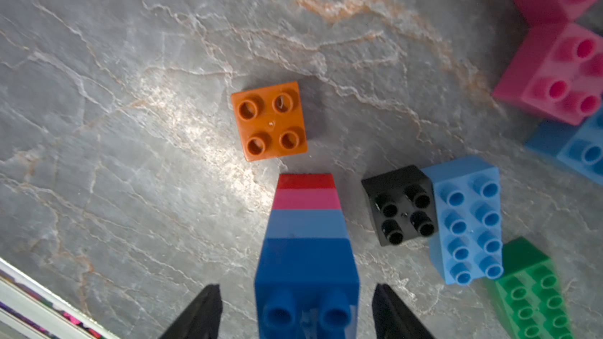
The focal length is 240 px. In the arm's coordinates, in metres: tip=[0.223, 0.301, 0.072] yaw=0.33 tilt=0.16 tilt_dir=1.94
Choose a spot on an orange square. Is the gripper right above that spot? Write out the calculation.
Orange square: pixel (269, 120)
Where the gripper would land: (296, 300)
Error right in the picture ≈ -0.013 m
Error up in the picture ≈ 0.061 m
Picture right, in the arm's axes = (cos(yaw), sin(yaw)) = (cos(0.33), sin(0.33)) = (0.946, 0.324)
Picture up, in the arm's axes = (-sin(yaw), cos(yaw)) = (-0.324, 0.946)
Move = error right * picture right + error up * picture up = -0.013 * (0.946, 0.324) + 0.061 * (-0.324, 0.946) = (-0.032, 0.053) m
Target = tip + move = (0.223, 0.301) + (-0.032, 0.053) = (0.191, 0.354) m
Length of the move = sqrt((-0.032)^2 + 0.053^2) = 0.062 m
Lined up (within 0.02 m)? 0.062 >= 0.02, so no
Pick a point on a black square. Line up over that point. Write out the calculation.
Black square: pixel (399, 206)
Where the gripper would land: (296, 300)
Error right in the picture ≈ 0.053 m
Error up in the picture ≈ 0.019 m
Picture right, in the arm's axes = (cos(yaw), sin(yaw)) = (cos(0.33), sin(0.33)) = (0.946, 0.324)
Picture up, in the arm's axes = (-sin(yaw), cos(yaw)) = (-0.324, 0.946)
Move = error right * picture right + error up * picture up = 0.053 * (0.946, 0.324) + 0.019 * (-0.324, 0.946) = (0.044, 0.035) m
Target = tip + move = (0.223, 0.301) + (0.044, 0.035) = (0.267, 0.336) m
Length of the move = sqrt(0.044^2 + 0.035^2) = 0.056 m
Lined up before the move (within 0.02 m)? 0.056 >= 0.02, so no
